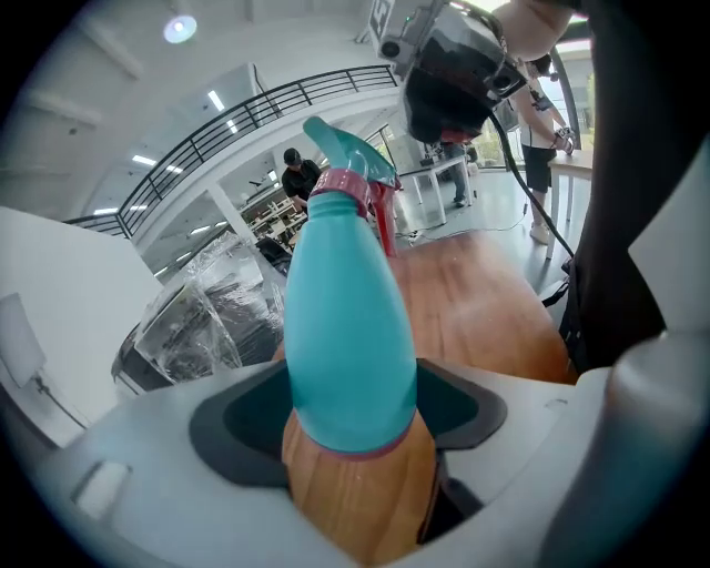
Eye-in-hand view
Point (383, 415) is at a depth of 2.4 inches.
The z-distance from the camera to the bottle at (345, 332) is 2.5 inches.
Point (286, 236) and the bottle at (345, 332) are 151.5 inches apart.
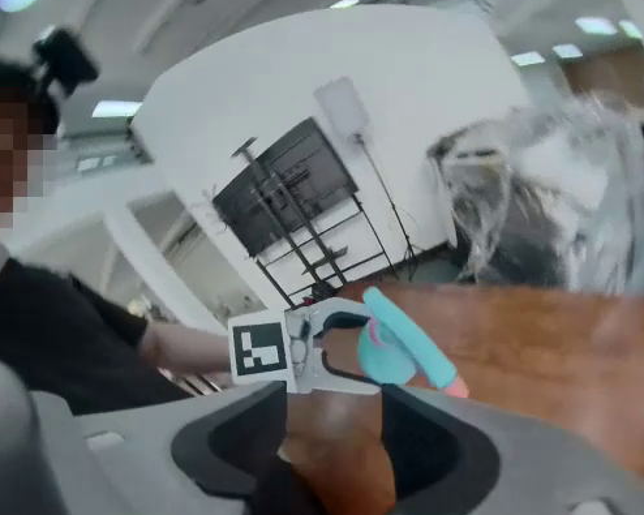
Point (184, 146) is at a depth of 67.3 inches.
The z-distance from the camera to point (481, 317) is 13.8 inches.
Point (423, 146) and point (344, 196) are 30.3 inches apart.
